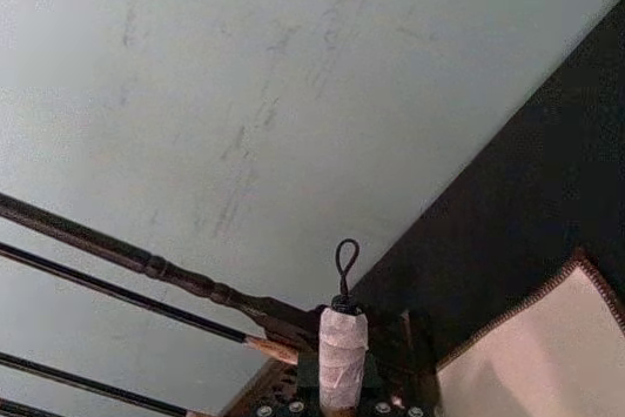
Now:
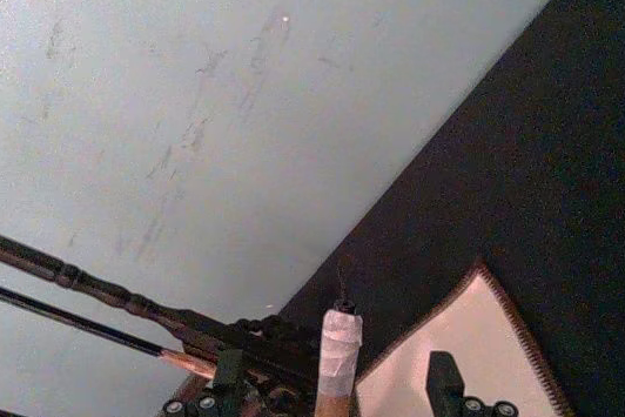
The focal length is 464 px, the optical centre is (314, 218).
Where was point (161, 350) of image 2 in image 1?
[245, 337]
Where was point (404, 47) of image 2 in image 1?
[492, 10]
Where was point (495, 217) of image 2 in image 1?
[599, 202]
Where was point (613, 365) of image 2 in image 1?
out of view
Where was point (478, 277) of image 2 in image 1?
[578, 270]
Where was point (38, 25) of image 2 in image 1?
[112, 12]
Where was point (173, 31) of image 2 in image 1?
[244, 8]
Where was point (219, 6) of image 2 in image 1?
out of view
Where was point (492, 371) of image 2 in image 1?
[597, 374]
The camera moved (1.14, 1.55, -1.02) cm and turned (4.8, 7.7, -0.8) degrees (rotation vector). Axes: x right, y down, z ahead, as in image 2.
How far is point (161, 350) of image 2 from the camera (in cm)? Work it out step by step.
Match in image 1: (245, 337)
Lens distortion: small
Corrected for the turn = (245, 337) rotated by (-4.8, -7.7, 0.8) degrees = (175, 382)
Disparity in y = 382 - 350 = 32 px
Pixels from centre = 382 - 218 = 164 px
Depth = (focal length × move down - pixels from centre × move ahead) / disparity = (464 × 1.55 - 164 × (-1.02)) / 32 = (719.2 - (-167.28)) / 32 = 886.48 / 32 = 27.7 cm
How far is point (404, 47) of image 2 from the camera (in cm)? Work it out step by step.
Match in image 1: (492, 10)
Lens distortion: small
Corrected for the turn = (492, 10) rotated by (-4.8, -7.7, 0.8) degrees = (422, 64)
Disparity in x = 422 - 404 = 18 px
Pixels from centre = 422 - 314 = 108 px
Depth = (focal length × move right - pixels from centre × move ahead) / disparity = (464 × 1.14 - 108 × (-1.02)) / 18 = (528.96 - (-110.16)) / 18 = 639.12 / 18 = 35.5 cm
